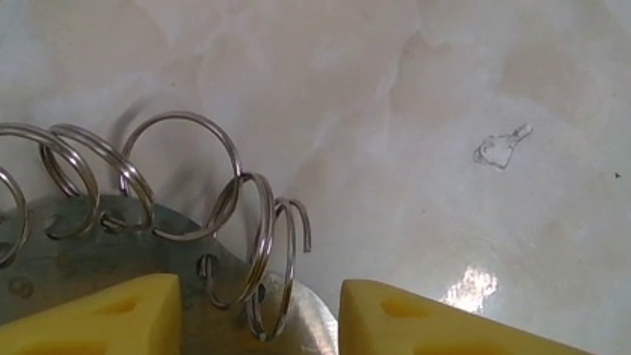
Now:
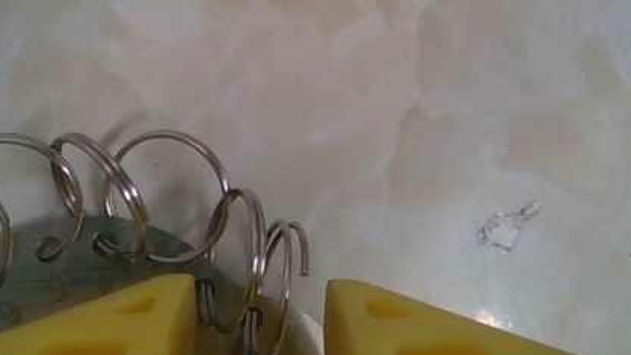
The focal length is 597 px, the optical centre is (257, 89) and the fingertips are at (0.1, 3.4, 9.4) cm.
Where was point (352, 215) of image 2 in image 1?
[357, 134]
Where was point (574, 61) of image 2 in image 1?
out of view
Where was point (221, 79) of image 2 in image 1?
[232, 6]
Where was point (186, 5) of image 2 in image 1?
out of view
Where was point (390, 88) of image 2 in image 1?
[392, 16]
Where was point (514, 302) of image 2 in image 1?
[507, 217]
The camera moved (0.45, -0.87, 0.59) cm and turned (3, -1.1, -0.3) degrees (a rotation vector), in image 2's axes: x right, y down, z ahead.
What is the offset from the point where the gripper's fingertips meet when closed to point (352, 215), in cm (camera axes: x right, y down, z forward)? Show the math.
Same point in image 1: (357, 134)
Lens distortion: small
With the camera's turn undone = (357, 134) rotated by (-3, 1.1, 0.3) degrees = (369, 166)
Shift in y = 166 - 215 = -49 px
Pixels from centre = 166 - 89 = 77 px
Depth = (focal length * move down - pixels from centre * move ahead) / shift = (597 * (-0.87) - 77 * 0.59) / (-49) = (-519.39 - 45.43) / (-49) = -564.82 / (-49) = 11.5 cm
Right of the camera = (x - centre x) * depth / focal length = (352 - 257) * 11.5 / 597 = 1.8 cm
Down from the camera = (y - centre y) * depth / focal length = (215 - 89) * 11.5 / 597 = 2.4 cm
From the fingertips = (right, down, depth) - fingertips = (1.8, 2.4, 11.5) - (0.1, 3.4, 9.4) = (1.7, -1.0, 2.1) cm
Between the fingers? no
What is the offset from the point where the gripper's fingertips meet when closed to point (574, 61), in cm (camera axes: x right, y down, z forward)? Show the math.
Same point in image 1: out of view, so can't triangulate
Estimated depth: about 13.8 cm
Right of the camera = (x - centre x) * depth / focal length = (574 - 257) * 13.8 / 597 = 7.3 cm
Down from the camera = (y - centre y) * depth / focal length = (61 - 89) * 13.8 / 597 = -0.6 cm
From the fingertips = (right, down, depth) - fingertips = (7.3, -0.6, 13.8) - (0.1, 3.4, 9.4) = (7.2, -4.0, 4.4) cm
Between the fingers? no
